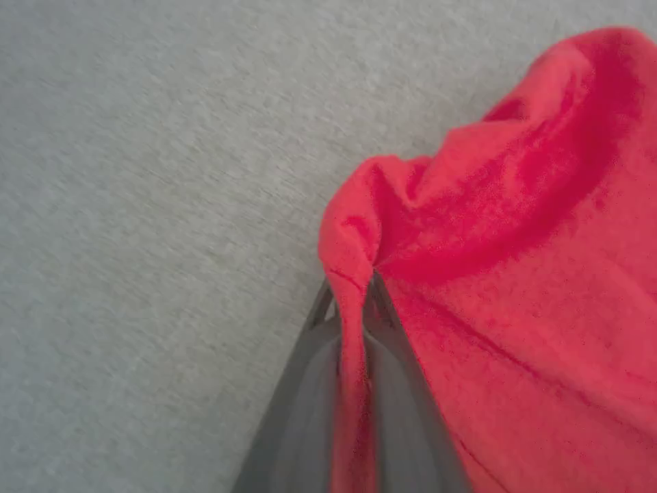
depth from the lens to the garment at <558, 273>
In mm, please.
114 millimetres
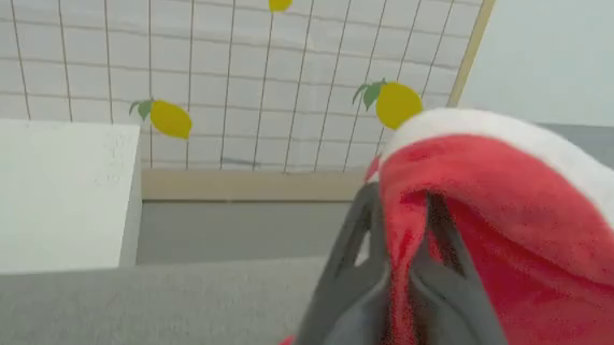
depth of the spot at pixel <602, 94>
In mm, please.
1040 millimetres
